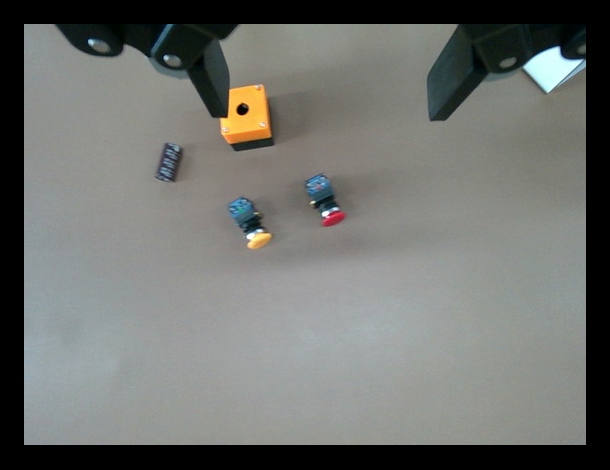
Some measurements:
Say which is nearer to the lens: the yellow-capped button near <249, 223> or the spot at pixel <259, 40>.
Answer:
yellow-capped button near <249, 223>
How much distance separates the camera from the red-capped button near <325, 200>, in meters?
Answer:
0.533
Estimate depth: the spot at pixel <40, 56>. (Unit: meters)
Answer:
0.665
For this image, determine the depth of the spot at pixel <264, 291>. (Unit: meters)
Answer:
0.537
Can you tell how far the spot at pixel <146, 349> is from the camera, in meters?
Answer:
0.536
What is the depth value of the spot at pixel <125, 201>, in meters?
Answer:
0.589
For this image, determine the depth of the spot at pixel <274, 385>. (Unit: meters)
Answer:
0.508
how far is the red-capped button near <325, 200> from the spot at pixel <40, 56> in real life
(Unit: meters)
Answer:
0.641
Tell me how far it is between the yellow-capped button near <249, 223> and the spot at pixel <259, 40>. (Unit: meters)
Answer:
0.355
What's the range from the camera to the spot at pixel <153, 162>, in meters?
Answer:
0.598
